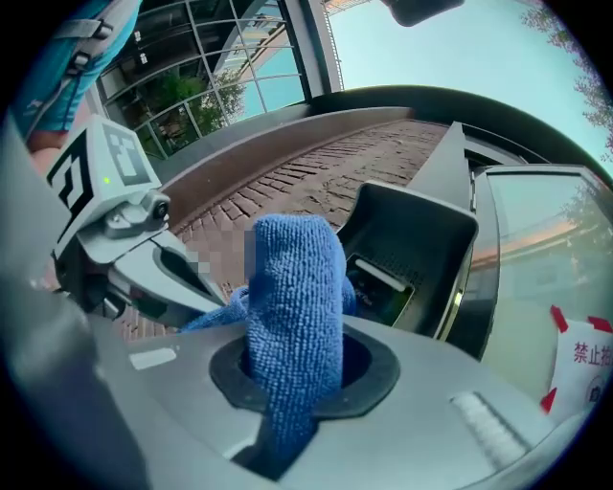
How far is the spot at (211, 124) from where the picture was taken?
~2684 millimetres.

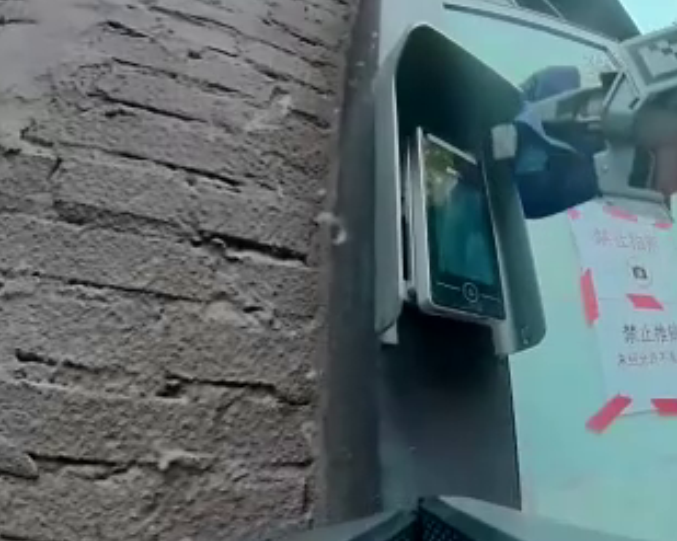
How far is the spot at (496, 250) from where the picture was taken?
~238 millimetres.

